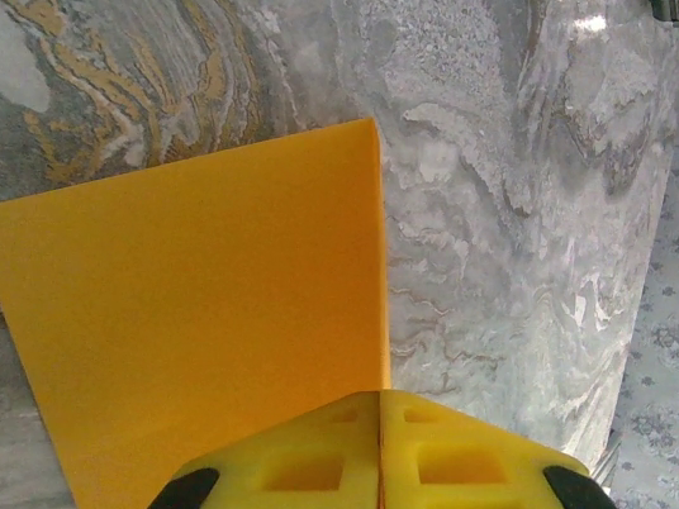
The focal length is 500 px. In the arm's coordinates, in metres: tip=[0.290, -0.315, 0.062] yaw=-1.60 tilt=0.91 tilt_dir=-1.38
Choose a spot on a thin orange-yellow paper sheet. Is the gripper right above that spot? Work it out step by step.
Thin orange-yellow paper sheet: pixel (191, 303)
Going straight down, the gripper lands at: (246, 351)
Error right in the image ≈ -0.011 m
Error up in the image ≈ 0.016 m
Image right, in the arm's axes = (cos(yaw), sin(yaw)) = (cos(-1.60), sin(-1.60)) = (-0.029, -1.000)
Image up, in the arm's axes = (-sin(yaw), cos(yaw)) = (1.000, -0.029)
Move = error right × image right + error up × image up = -0.011 × (-0.029, -1.000) + 0.016 × (1.000, -0.029) = (0.016, 0.011) m
Goal = tip + move = (0.290, -0.315) + (0.016, 0.011) = (0.306, -0.304) m
Length of the move = √(0.016² + 0.011²) = 0.019 m
Lined up (within 0.02 m)? 0.019 < 0.02, so yes
